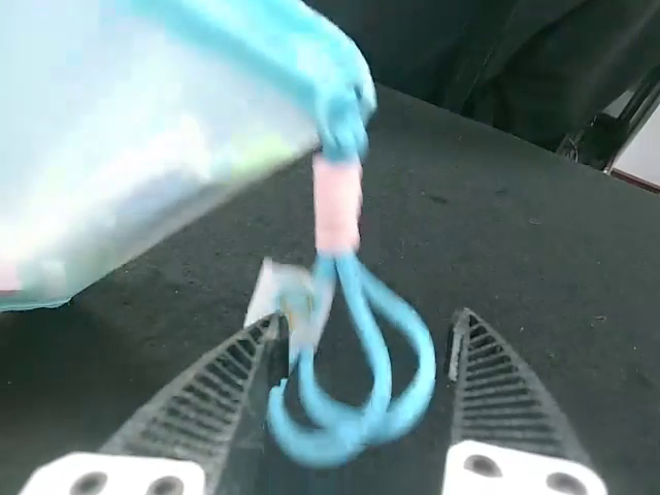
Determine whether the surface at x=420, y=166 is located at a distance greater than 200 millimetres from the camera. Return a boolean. True
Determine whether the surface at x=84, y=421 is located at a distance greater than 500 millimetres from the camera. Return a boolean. False
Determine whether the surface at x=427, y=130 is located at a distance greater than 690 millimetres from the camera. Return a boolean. False
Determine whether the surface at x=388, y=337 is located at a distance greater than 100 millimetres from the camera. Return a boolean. True
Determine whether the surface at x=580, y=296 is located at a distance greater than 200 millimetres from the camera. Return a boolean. True
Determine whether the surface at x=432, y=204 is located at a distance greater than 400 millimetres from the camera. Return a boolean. False
